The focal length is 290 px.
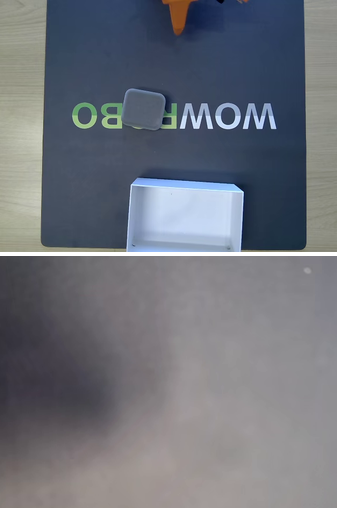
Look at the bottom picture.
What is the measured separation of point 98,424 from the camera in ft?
0.42

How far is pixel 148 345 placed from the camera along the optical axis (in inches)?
4.95

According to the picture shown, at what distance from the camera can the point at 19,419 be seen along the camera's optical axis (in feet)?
0.40

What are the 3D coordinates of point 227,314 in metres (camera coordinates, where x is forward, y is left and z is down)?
(0.133, -0.027, -0.029)

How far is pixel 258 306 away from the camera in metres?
0.14

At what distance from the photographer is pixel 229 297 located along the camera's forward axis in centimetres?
13.2

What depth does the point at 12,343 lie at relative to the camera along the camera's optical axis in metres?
0.12

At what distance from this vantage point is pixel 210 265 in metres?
0.13

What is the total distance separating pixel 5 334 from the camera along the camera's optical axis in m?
0.11

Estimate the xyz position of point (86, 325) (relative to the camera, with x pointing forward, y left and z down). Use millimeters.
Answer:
(119, 29, -20)

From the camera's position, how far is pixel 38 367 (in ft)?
0.39

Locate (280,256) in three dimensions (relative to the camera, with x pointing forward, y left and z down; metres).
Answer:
(0.134, -0.050, -0.055)
